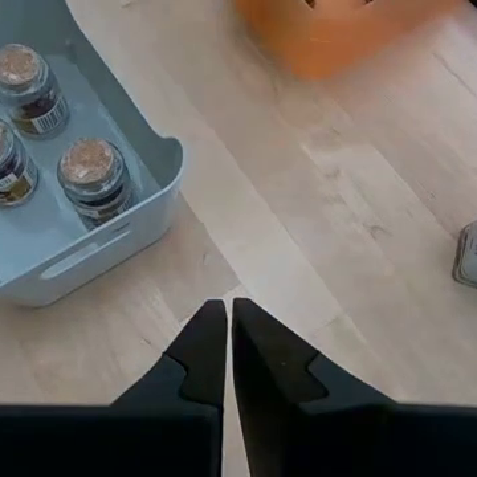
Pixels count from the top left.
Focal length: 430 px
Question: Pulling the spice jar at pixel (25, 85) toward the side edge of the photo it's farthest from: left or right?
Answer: right

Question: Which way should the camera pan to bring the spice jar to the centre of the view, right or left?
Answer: left

